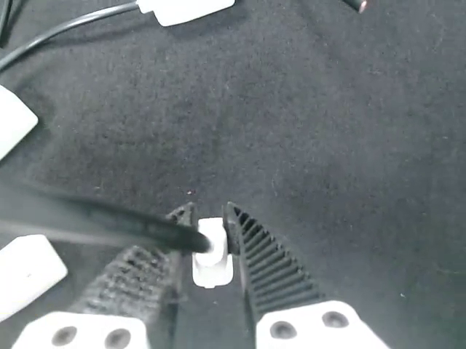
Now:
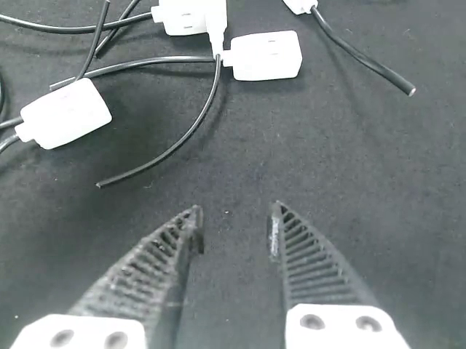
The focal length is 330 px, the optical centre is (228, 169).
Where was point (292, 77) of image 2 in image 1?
[229, 6]
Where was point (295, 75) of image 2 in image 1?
[232, 2]
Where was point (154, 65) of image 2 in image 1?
[65, 34]
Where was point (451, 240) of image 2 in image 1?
[443, 161]
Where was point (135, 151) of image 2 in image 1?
[75, 149]
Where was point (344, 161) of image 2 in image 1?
[309, 98]
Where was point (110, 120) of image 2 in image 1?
[37, 121]
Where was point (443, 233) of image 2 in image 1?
[432, 155]
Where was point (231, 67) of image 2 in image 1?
[152, 13]
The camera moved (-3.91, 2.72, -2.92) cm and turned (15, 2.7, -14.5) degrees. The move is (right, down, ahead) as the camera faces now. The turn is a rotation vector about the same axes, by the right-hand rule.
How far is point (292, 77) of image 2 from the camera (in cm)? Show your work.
Match in image 1: (229, 6)
Lens distortion: small
Corrected for the turn = (229, 6) rotated by (-15, -2.7, 14.5) degrees = (241, 105)
Shift in x = 241 − 292 = -51 px
Pixels from centre = 241 − 228 = 13 px
Depth = (focal length × move right − pixels from centre × move ahead) / shift = (330 × (-3.91) − 13 × (-2.92)) / (-51) = (-1290.3 − (-37.96)) / (-51) = -1252.34 / (-51) = 24.6 cm
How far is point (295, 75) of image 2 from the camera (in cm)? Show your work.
Match in image 1: (232, 2)
Lens distortion: small
Corrected for the turn = (232, 2) rotated by (-15, -2.7, 14.5) degrees = (245, 103)
Shift in x = 245 − 295 = -50 px
Pixels from centre = 245 − 228 = 17 px
Depth = (focal length × move right − pixels from centre × move ahead) / shift = (330 × (-3.91) − 17 × (-2.92)) / (-50) = (-1290.3 − (-49.64)) / (-50) = -1240.66 / (-50) = 24.8 cm
